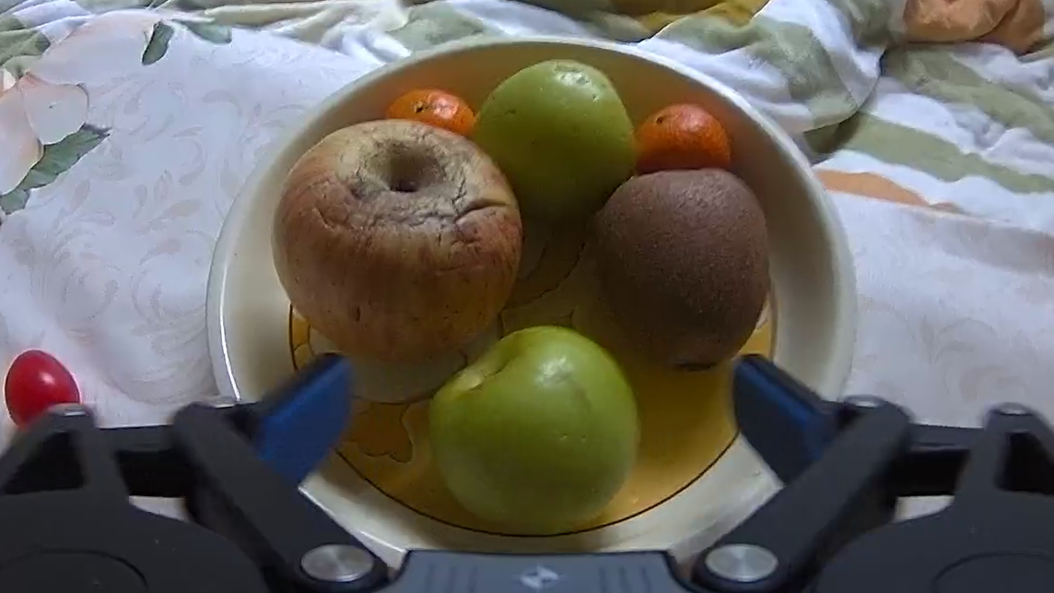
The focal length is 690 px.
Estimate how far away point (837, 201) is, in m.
0.268
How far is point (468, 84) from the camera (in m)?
0.253
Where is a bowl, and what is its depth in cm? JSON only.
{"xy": [698, 480], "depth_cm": 17.2}
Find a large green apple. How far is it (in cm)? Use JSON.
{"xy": [534, 431], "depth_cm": 13.1}
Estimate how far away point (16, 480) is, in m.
0.063
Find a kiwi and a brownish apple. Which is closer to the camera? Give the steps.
Kiwi: pixel (677, 239), depth ≈ 18.8 cm
Brownish apple: pixel (396, 235), depth ≈ 16.2 cm
Depths: 16.2 < 18.8
Closer: brownish apple
